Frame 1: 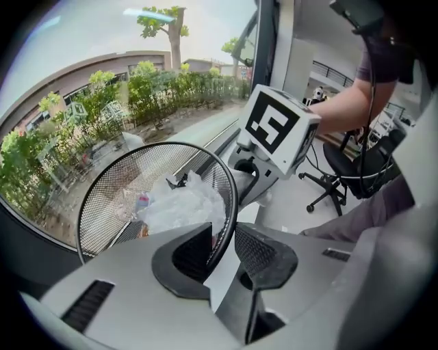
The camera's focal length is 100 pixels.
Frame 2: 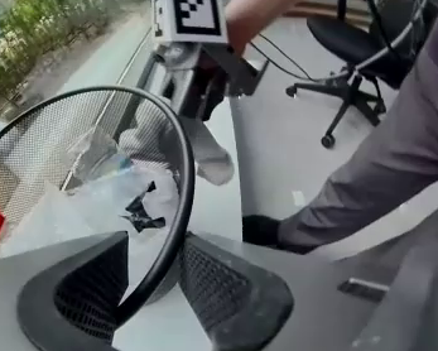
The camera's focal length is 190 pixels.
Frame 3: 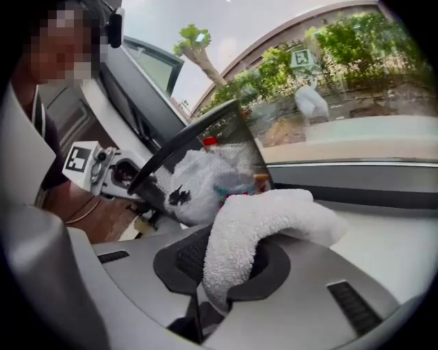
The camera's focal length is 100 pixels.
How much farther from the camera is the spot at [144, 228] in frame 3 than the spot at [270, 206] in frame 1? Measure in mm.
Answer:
816
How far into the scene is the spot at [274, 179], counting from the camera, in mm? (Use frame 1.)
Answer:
143
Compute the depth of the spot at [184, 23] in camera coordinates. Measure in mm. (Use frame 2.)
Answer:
150
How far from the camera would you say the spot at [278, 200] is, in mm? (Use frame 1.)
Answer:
789
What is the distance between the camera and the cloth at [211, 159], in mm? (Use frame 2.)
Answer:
243
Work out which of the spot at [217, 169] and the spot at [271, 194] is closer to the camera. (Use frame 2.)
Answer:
spot at [217, 169]
